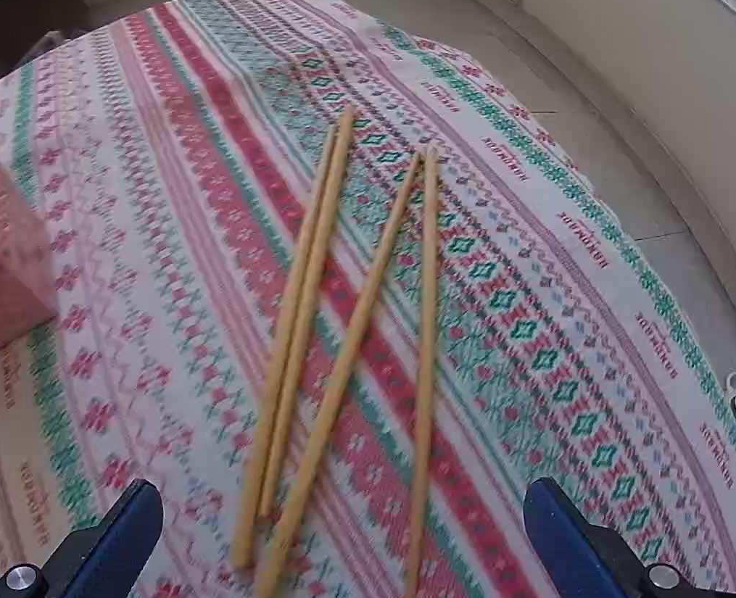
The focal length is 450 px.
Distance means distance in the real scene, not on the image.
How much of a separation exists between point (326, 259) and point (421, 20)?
3.037 feet

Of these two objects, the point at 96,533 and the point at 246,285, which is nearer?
the point at 96,533

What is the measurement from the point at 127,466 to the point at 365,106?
25.2cm

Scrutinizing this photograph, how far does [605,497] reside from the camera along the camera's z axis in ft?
0.543

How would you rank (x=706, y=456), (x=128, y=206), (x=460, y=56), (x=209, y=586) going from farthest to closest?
(x=460, y=56) → (x=128, y=206) → (x=706, y=456) → (x=209, y=586)

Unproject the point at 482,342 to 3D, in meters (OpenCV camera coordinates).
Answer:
(0.053, 0.019, 0.201)

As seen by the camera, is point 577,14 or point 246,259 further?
point 577,14

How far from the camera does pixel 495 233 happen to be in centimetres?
23.3

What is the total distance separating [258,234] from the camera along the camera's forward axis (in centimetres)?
22.1

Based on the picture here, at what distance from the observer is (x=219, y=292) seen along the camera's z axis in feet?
0.669

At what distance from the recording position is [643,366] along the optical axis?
199mm

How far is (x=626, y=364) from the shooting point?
0.199 m

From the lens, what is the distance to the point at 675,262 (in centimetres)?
59.5

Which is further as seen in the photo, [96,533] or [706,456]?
[706,456]

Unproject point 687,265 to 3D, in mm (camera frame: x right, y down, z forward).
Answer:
(520, -74, 596)

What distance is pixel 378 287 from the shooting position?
210 mm

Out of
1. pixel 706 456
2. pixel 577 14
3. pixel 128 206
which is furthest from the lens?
pixel 577 14

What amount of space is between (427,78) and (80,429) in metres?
0.315

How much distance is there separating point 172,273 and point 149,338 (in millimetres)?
36

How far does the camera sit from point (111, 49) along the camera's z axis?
315 mm

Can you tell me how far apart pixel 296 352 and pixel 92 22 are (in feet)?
3.793

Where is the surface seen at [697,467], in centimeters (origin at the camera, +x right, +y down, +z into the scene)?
(17.4, 7.9, 17.4)

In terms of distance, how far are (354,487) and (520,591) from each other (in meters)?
0.084
